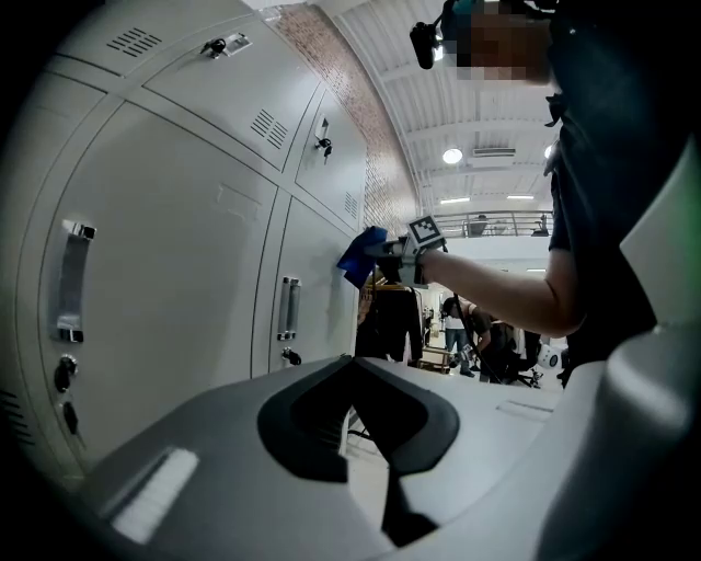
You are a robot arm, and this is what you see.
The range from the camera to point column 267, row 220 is 232 millimetres.
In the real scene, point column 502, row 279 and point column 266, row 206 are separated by 450 millimetres, point to point.
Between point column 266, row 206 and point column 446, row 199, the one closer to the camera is point column 266, row 206.
